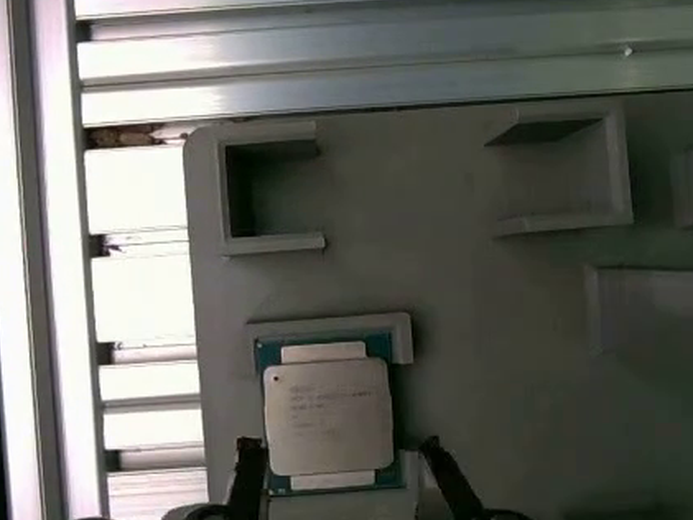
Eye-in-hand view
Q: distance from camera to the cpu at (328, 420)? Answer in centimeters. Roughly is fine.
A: Its depth is about 22cm.
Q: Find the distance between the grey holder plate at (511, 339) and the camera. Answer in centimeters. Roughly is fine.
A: It's about 24cm away.
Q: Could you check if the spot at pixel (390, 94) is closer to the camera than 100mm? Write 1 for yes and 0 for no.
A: 0
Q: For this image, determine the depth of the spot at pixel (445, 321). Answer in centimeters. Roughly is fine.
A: Roughly 24cm.
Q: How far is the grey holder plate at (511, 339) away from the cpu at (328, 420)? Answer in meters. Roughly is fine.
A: The distance is about 0.07m.
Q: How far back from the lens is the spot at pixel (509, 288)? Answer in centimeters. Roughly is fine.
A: That's 24cm.
